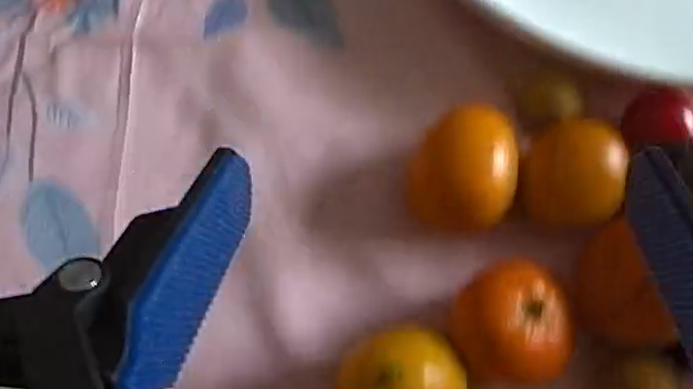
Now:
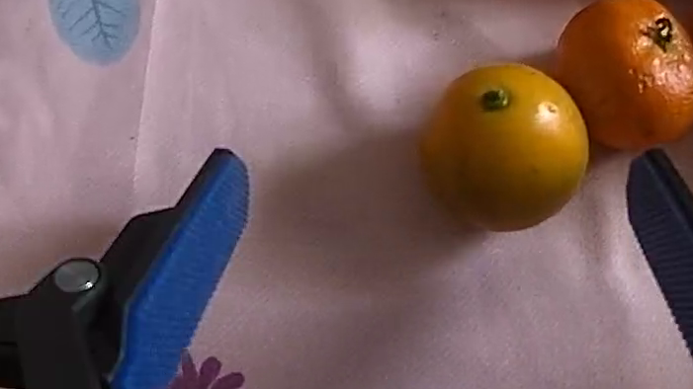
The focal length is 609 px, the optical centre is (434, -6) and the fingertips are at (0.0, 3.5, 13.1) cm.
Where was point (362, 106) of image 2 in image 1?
[289, 342]
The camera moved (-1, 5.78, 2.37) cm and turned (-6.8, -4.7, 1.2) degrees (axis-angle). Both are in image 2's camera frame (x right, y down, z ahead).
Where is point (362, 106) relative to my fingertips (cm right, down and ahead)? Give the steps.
Match in image 1: (289, 342)
Lens distortion: too large to triangulate
Estimated depth ≈ 14.7 cm
Right of the camera = (x − centre x) × depth / focal length = (362 − 434) × 14.7 / 609 = -1.7 cm
Down from the camera = (y − centre y) × depth / focal length = (106 − (-6)) × 14.7 / 609 = 2.7 cm
Offset = (right, down, depth) − fingertips = (-1.7, 2.7, 14.7) − (0.0, 3.5, 13.1) = (-1.7, -0.8, 1.6) cm
Would closing now pinch that exact spot? no
